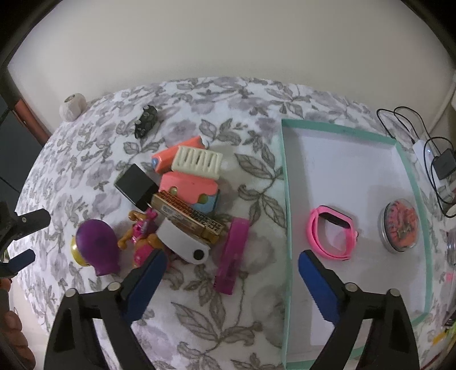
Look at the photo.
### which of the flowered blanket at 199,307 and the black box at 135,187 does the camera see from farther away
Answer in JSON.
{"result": "black box"}

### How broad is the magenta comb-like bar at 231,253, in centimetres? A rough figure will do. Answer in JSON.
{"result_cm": 2}

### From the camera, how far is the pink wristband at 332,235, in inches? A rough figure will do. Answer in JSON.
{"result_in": 7}

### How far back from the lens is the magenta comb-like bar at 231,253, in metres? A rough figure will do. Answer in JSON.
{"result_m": 0.17}

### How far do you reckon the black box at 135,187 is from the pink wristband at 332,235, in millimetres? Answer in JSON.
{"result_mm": 235}

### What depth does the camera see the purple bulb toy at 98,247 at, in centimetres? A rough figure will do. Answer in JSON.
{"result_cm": 15}

